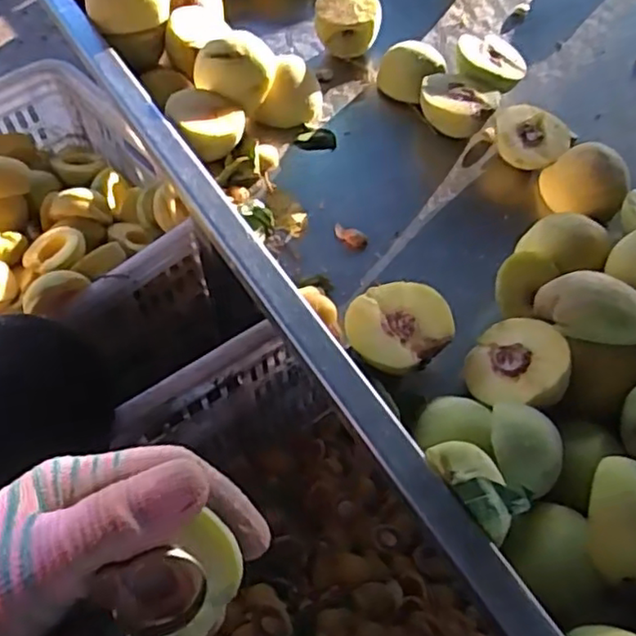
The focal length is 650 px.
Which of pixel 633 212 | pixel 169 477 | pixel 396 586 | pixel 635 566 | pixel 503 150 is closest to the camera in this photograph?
pixel 169 477

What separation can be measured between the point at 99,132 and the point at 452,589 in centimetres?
69.3

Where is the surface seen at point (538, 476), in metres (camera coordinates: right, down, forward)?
(0.115, 0.083, 0.339)

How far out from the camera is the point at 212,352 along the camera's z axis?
1.843 ft

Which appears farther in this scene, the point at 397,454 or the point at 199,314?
the point at 199,314

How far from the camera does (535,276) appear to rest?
432 mm

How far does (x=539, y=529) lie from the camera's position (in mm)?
331

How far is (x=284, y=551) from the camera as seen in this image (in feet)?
2.021

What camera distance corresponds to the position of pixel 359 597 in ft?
1.925

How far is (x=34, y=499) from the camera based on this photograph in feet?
0.719

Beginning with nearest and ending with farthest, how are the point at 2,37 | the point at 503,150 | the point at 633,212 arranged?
1. the point at 633,212
2. the point at 503,150
3. the point at 2,37

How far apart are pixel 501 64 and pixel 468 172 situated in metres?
0.108

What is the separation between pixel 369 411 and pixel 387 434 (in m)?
0.015

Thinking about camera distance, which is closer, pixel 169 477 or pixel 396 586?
pixel 169 477

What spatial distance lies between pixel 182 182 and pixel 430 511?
0.268 metres

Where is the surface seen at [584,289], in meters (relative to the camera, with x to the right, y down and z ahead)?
(0.158, -0.017, 0.384)

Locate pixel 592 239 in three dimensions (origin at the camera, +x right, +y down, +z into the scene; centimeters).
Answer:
(18.9, -5.4, 44.5)

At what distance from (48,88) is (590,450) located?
2.486ft

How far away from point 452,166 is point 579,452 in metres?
0.261

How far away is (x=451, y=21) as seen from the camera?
25.19 inches

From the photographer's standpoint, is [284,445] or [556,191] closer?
[556,191]

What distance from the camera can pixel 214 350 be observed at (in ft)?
1.856

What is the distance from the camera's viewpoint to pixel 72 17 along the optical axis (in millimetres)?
548
